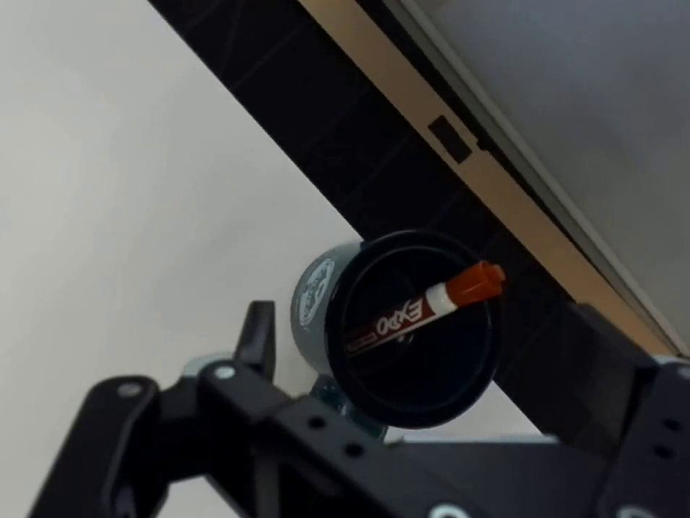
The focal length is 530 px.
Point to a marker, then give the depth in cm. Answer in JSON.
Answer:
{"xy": [419, 313], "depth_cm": 29.0}

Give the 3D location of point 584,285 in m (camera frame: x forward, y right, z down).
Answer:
(1.421, 0.626, 0.071)

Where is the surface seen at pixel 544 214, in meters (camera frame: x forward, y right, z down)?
(1.372, 0.504, -0.114)

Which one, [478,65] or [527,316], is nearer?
[478,65]

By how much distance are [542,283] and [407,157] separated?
0.483 m

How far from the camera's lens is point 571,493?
86 millimetres

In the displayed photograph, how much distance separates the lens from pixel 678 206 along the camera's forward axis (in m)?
1.149

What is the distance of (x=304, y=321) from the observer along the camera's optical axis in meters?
0.309

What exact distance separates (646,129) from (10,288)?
1122 millimetres

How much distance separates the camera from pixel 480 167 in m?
1.306

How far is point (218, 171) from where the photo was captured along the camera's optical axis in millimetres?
327

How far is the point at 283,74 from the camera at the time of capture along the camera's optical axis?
3.707 feet

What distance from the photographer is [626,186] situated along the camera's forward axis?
3.945ft

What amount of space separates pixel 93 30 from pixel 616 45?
948mm

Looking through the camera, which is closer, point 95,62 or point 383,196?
point 95,62

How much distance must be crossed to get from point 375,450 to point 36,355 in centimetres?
27.6

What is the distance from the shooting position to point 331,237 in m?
0.354

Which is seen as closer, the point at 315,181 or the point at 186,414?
the point at 186,414
